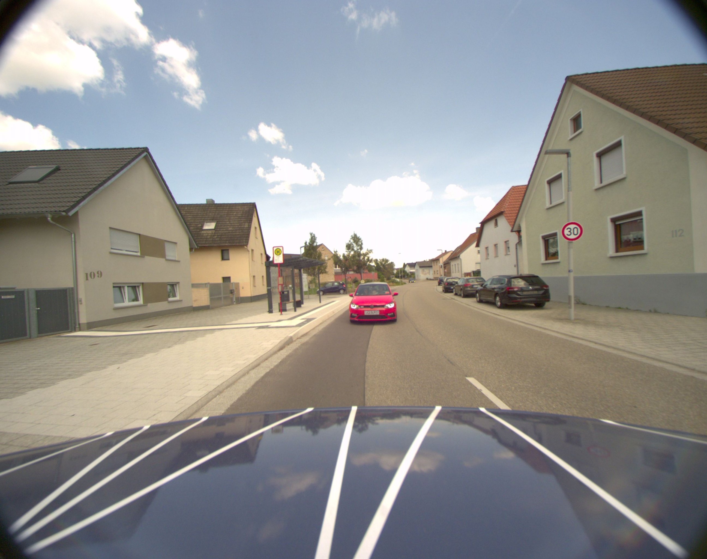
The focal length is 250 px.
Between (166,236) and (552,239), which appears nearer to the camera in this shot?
(552,239)

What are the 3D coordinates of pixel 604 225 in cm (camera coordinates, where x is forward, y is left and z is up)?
(975, -981, 221)

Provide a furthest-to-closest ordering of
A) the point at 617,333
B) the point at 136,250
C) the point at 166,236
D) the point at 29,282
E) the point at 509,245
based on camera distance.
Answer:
the point at 509,245 → the point at 166,236 → the point at 136,250 → the point at 29,282 → the point at 617,333

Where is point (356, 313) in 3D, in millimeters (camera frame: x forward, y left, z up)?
(8364, -44, -1039)

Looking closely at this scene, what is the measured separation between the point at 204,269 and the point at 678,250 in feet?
92.9

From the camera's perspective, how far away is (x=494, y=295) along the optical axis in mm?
11487

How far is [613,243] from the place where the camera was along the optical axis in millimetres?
9487

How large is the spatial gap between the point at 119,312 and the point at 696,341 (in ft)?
63.1

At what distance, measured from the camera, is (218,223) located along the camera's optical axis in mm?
24274

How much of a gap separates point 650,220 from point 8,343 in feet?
71.0

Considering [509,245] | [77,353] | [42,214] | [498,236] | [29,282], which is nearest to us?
[77,353]

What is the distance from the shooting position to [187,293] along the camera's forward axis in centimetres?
1662

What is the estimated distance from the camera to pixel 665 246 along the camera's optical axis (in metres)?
7.77

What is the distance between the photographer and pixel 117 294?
11.9 metres

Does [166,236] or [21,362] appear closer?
[21,362]

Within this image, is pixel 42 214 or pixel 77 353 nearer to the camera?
pixel 77 353

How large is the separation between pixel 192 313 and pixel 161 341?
959 cm

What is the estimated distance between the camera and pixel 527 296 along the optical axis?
9967 millimetres

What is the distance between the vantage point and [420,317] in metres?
9.88

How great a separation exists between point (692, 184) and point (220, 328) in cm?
1548

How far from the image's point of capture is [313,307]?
48.1 feet

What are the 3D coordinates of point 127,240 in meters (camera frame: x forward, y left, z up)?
(12.27, 11.24, 2.07)

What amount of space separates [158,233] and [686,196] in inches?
868
